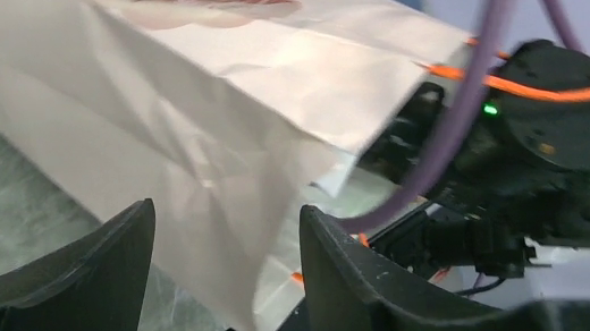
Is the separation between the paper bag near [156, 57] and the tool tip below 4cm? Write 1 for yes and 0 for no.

0

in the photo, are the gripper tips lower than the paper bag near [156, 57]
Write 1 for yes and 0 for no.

1

